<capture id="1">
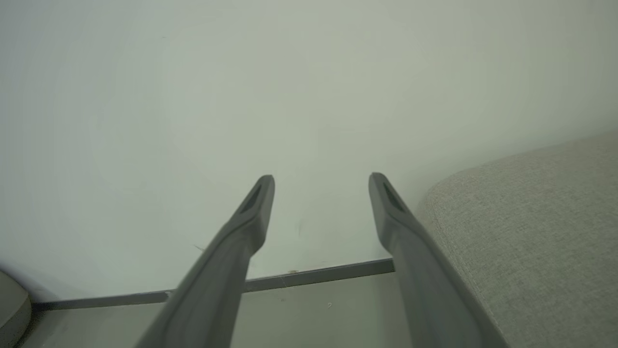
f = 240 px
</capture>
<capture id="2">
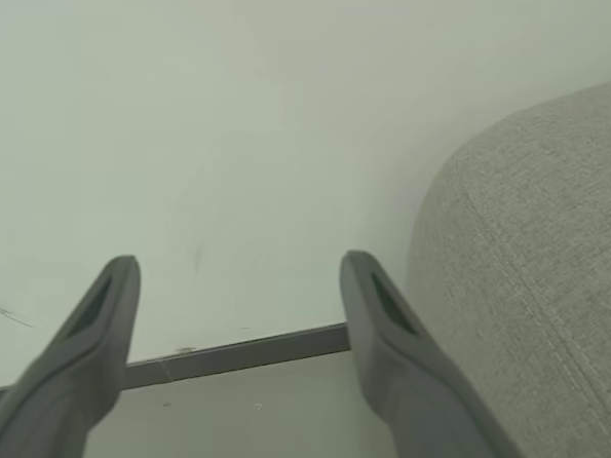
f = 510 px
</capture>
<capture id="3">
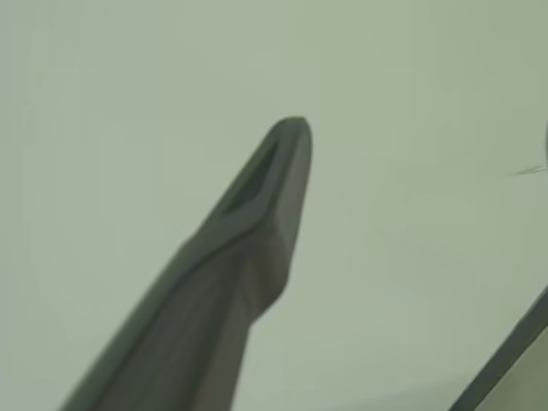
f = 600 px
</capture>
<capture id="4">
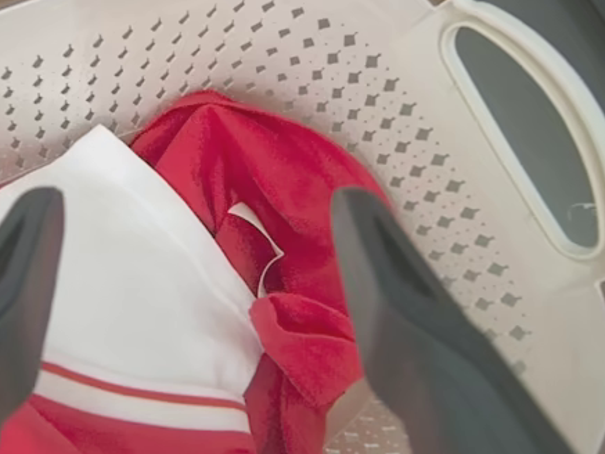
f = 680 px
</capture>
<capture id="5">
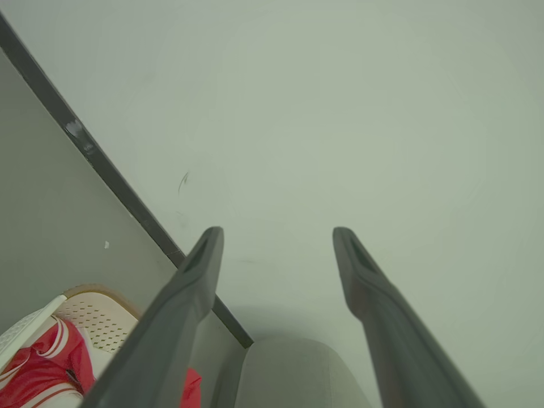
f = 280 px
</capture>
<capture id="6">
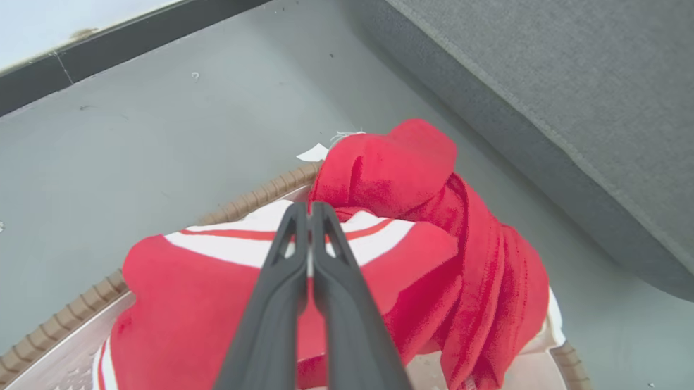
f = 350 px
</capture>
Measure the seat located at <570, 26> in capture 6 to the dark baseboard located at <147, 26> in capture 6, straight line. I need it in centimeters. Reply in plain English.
About 41.1 cm, straight-line.
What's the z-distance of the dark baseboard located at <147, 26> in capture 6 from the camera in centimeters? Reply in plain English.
I'd say 35.7 cm.
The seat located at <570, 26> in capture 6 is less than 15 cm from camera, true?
Nope
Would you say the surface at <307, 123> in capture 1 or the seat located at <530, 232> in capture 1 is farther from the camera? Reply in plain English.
I'd go with the surface at <307, 123> in capture 1.
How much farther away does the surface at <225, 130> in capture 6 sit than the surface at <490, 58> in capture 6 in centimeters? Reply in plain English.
Approximately 5.2 cm.
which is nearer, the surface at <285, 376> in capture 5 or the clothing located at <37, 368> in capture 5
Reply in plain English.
Closer: the clothing located at <37, 368> in capture 5
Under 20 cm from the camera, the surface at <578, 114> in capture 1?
Nope
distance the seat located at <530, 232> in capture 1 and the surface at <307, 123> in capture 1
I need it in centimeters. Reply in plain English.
Around 30.0 cm.
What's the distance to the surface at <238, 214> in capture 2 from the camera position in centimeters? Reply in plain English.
Its depth is about 51.3 cm.
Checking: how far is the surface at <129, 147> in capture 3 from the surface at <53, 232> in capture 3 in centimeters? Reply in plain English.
That's roughly 20.1 cm.
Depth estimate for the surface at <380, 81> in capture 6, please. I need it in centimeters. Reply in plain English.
Depth: 46.2 cm.
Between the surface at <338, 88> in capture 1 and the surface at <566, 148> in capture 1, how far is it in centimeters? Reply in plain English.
Somewhere around 28.0 cm.
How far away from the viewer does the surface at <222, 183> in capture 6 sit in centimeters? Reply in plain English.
I'd estimate 34.7 cm.
